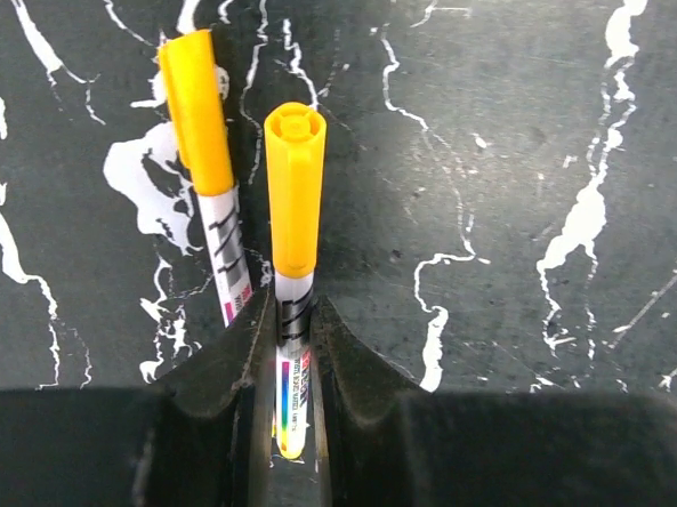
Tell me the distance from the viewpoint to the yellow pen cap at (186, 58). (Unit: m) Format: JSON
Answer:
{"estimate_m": 0.117}
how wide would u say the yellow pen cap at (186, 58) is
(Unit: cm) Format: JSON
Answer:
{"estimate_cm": 1.3}
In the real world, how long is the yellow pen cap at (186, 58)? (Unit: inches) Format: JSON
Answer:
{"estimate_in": 1.6}
